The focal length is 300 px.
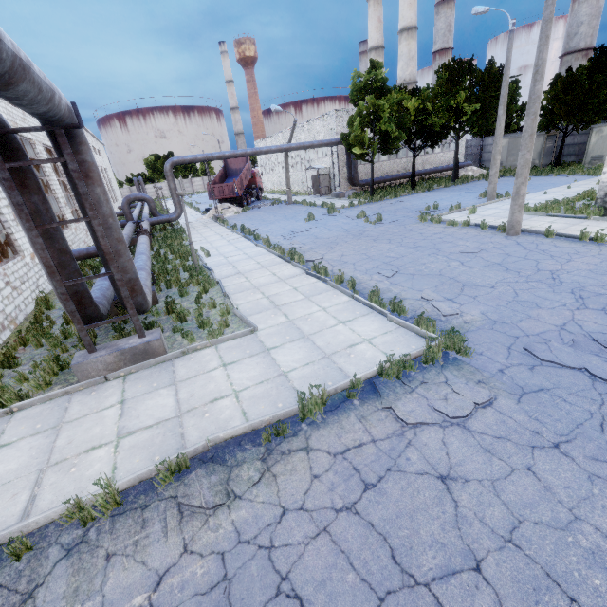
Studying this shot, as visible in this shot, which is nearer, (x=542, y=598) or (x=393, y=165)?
(x=542, y=598)

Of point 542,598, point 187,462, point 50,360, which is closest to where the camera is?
point 542,598

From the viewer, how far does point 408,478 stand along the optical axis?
12.5ft

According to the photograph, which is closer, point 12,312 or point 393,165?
point 12,312

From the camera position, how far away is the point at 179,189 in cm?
7762

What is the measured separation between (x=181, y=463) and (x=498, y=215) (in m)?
17.7

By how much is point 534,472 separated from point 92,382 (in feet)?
25.6

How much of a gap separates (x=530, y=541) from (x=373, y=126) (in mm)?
28202

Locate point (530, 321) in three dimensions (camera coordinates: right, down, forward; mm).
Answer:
(4947, 382, 6609)

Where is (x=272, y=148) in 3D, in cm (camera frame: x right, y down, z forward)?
(-264, -1330, 2603)

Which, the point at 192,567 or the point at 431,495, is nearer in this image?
the point at 192,567

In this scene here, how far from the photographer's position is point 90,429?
5.31 m

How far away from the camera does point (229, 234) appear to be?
66.8 feet

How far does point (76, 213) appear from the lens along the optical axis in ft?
77.6

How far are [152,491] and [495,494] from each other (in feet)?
14.1

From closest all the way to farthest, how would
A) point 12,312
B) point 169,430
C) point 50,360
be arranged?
point 169,430
point 50,360
point 12,312

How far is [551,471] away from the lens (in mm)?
3656

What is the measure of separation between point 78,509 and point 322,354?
4.47 metres

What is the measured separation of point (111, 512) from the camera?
389 cm

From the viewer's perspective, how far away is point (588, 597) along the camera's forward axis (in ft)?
8.70

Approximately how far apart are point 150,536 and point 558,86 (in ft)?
133

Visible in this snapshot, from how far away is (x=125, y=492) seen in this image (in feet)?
13.5

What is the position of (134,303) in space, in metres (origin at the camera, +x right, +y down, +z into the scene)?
(-3.90, 0.01, 6.98)
